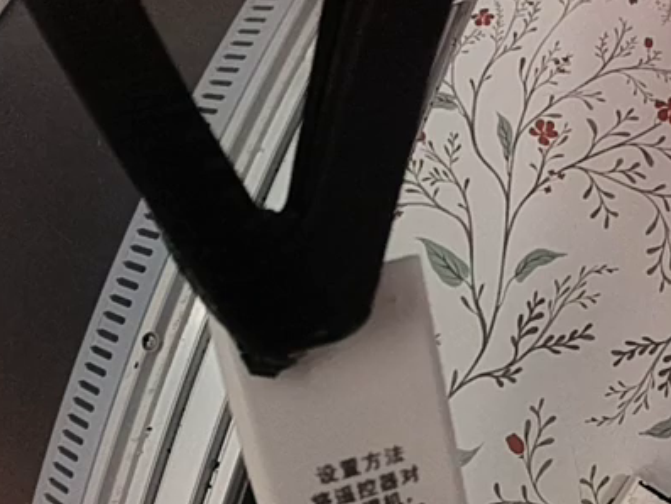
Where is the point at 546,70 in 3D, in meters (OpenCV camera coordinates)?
(0.121, -0.108, 0.311)

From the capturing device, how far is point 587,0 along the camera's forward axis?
12.66 inches

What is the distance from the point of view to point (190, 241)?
6.0cm

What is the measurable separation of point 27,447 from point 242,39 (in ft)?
1.00

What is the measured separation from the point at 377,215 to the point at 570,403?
225 mm

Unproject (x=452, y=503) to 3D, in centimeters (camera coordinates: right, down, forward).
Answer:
(1.5, 3.3, 7.0)

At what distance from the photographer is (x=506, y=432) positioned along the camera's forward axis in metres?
0.25

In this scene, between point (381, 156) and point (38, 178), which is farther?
point (38, 178)

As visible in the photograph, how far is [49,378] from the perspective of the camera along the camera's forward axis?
0.33 meters

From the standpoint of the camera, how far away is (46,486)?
0.31m

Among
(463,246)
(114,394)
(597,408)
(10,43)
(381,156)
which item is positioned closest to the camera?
(381,156)

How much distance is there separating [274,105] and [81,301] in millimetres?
172

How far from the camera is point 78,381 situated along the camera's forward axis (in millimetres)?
325

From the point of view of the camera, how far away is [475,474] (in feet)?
0.82

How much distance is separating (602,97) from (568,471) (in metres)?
0.20

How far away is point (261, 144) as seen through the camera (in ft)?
1.13

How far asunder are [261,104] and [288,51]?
0.138ft

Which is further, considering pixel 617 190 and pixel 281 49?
pixel 281 49

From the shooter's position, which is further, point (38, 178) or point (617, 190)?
point (38, 178)

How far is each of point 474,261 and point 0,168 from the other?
374 mm

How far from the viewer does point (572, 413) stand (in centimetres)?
24.7

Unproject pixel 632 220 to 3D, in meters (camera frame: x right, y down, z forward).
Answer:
(0.152, -0.018, 0.269)

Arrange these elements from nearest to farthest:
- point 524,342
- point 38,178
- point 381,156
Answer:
point 381,156 → point 524,342 → point 38,178
